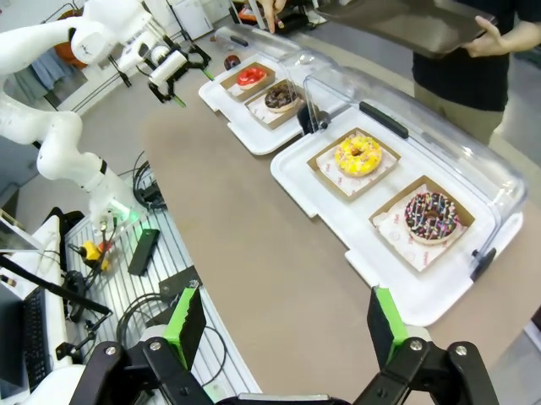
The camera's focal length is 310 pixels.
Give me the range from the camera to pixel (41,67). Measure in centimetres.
267.8 cm

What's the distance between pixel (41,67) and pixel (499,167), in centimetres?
424.4 cm

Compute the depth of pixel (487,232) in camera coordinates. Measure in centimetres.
42.2 cm

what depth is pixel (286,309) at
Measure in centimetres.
49.6 cm

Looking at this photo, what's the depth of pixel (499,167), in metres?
0.378 m

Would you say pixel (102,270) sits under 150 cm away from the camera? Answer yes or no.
Yes

